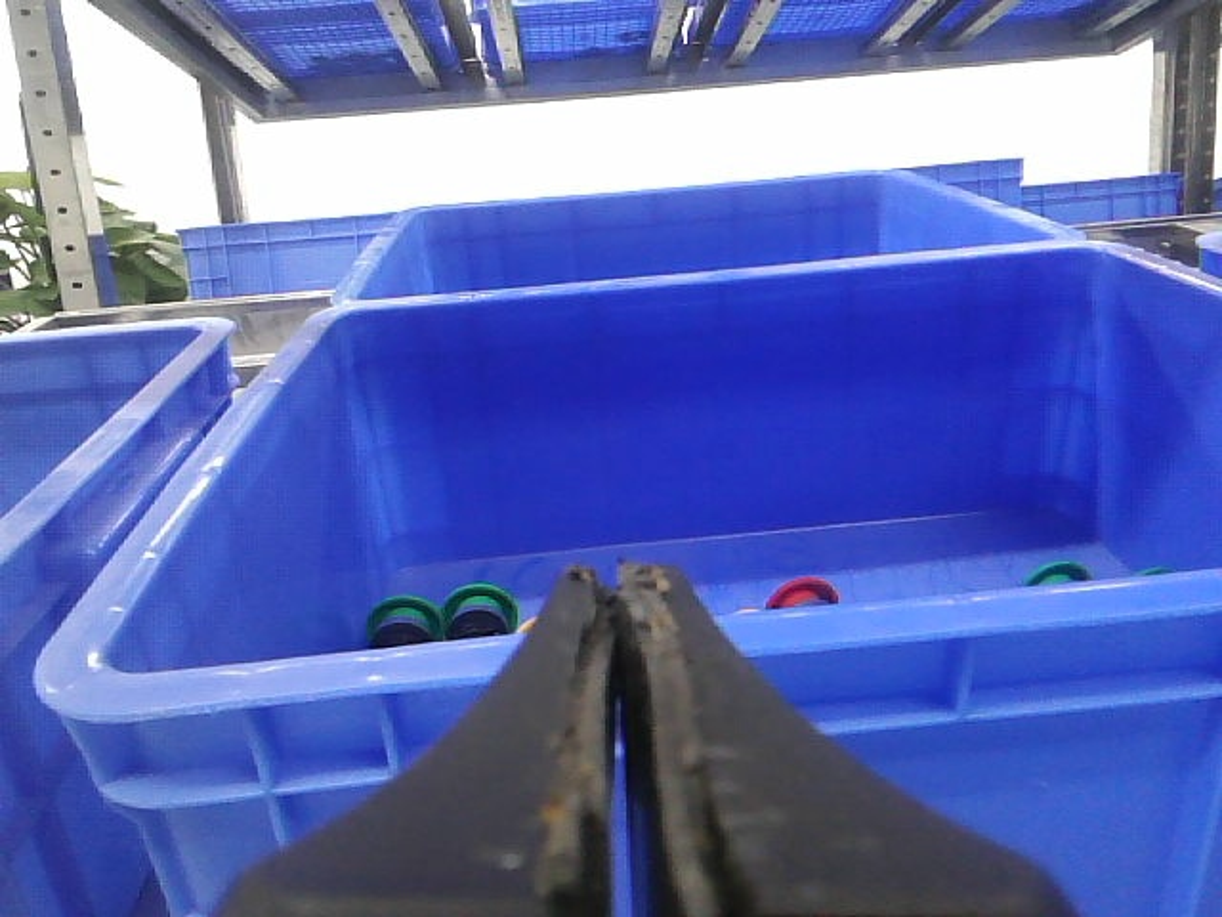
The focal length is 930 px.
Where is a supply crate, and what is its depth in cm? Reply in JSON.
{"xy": [566, 239], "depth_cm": 81.1}
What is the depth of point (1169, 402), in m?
0.452
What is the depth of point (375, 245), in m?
0.669
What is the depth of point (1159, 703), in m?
0.228
